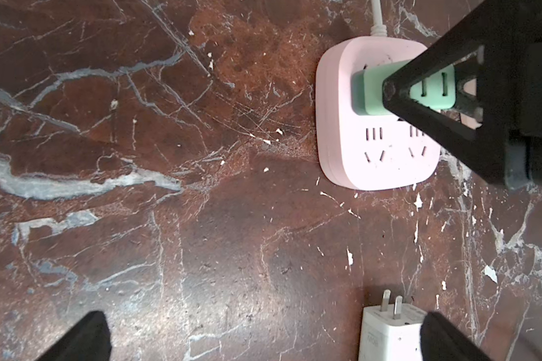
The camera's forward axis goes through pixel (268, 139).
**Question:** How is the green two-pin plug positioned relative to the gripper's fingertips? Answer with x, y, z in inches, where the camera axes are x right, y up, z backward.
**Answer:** (3.7, 3.1, -3.7)

